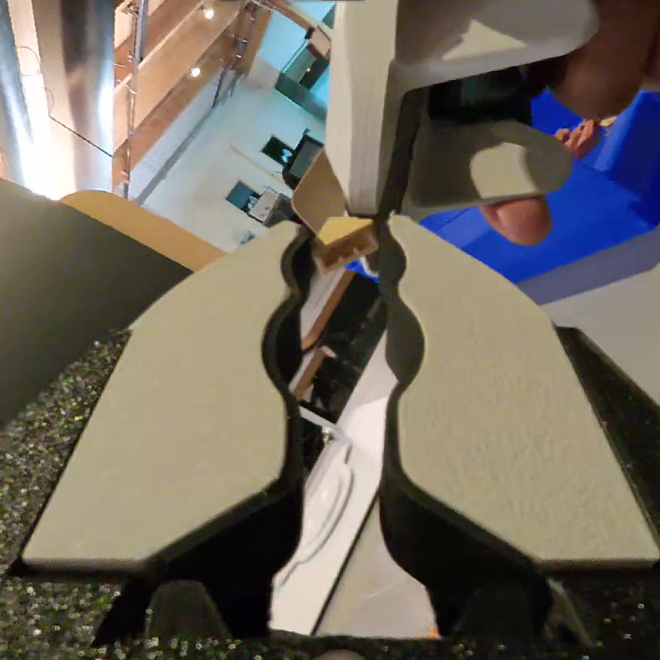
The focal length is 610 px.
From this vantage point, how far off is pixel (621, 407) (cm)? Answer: Depth: 8.1 centimetres.
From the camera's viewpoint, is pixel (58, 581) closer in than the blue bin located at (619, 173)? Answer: yes
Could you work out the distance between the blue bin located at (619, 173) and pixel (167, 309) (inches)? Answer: Close to 11.0 inches.
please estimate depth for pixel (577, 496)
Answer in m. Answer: Estimated at 0.071 metres.
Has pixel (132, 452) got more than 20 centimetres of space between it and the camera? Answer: no
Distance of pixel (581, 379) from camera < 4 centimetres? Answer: no
